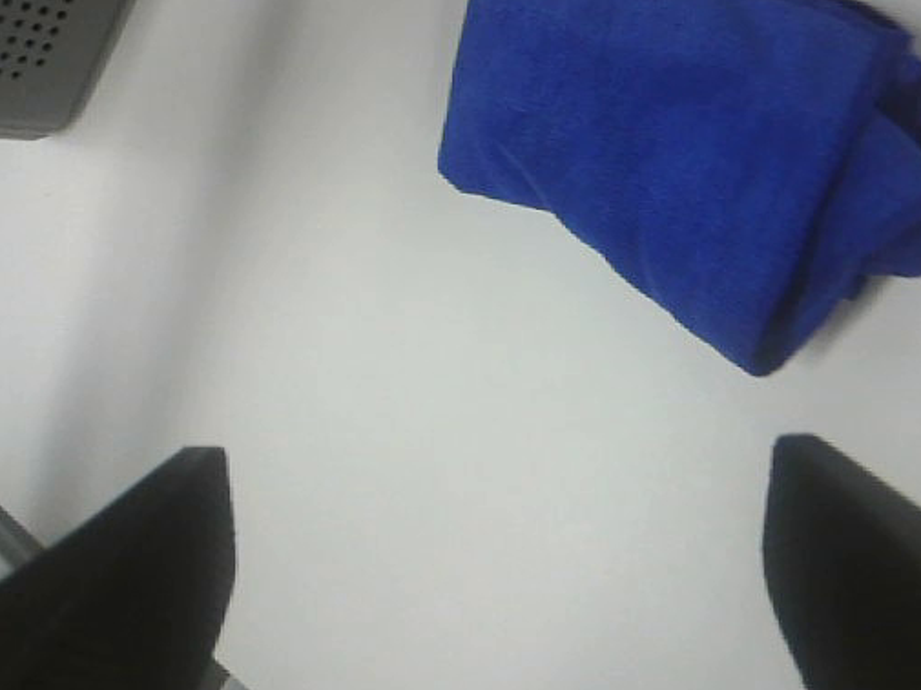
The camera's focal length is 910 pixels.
### how far is the towel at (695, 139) off the gripper centerline, left or right? Use a full sentence.
The TCP must translate sideways to align with the towel, by 7 cm right.

### How much further along its pointing direction must the tool tip go to reach the level of the towel? Use a full sentence.
Counting only the direction the gripper points, the towel is ahead of the jaw tips by 18 cm.

